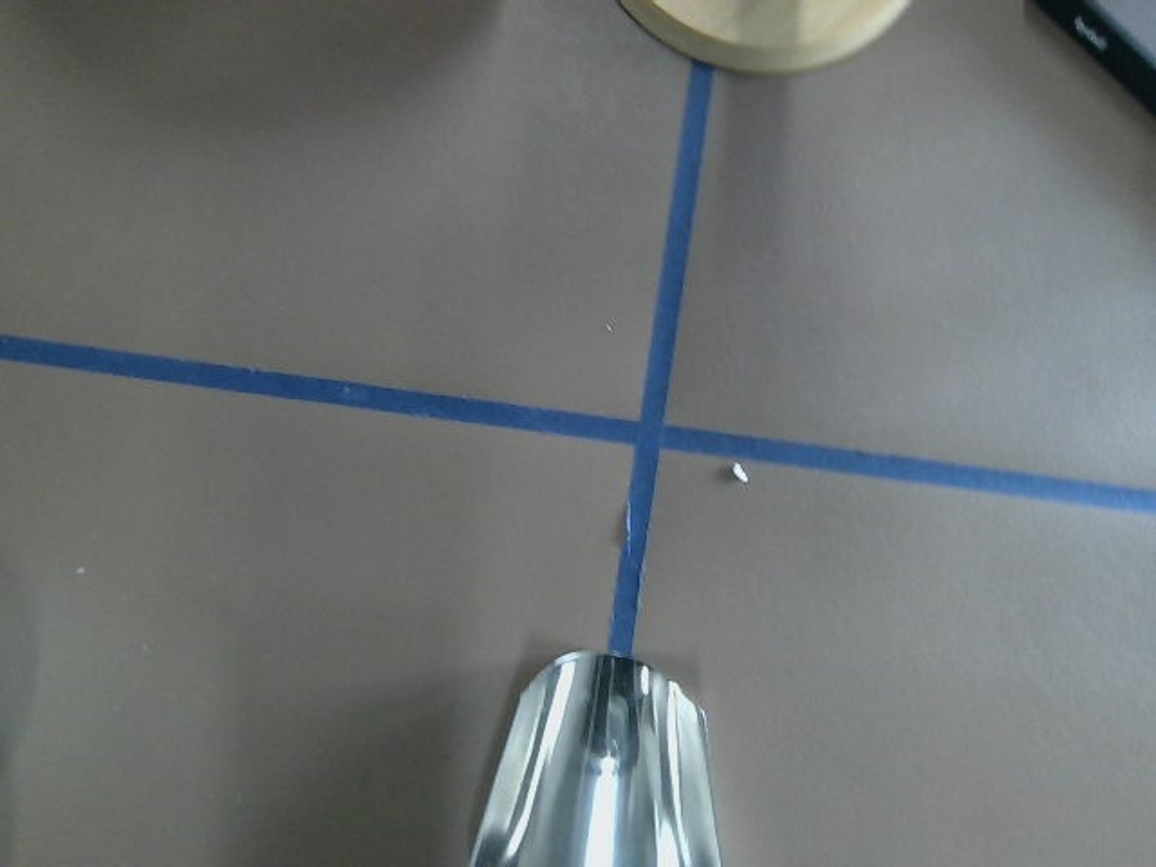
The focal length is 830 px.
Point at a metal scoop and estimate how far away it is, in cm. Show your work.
Location: (604, 772)
Edge pixels: (501, 759), (707, 759)
Span in the image = 707 - 501 = 206 px
Physical span ≈ 7.8 cm
Depth = focal length * physical span / span in the image = 830 * 7.8 / 206 = 31.4 cm
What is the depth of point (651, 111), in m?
0.345
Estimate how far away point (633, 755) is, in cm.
31.3
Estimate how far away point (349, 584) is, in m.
0.330
